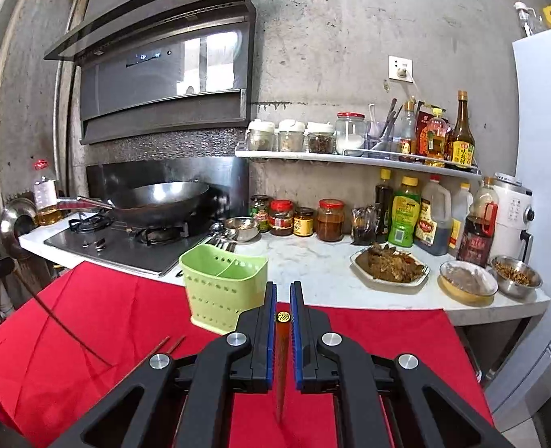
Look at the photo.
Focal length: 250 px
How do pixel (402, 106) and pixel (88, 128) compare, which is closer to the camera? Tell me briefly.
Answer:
Closer: pixel (402, 106)
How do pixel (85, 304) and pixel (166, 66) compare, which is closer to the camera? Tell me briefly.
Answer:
Closer: pixel (85, 304)
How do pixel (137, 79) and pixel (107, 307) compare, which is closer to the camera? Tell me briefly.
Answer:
Closer: pixel (107, 307)
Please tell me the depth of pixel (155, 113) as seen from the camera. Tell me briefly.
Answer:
About 0.84 meters.
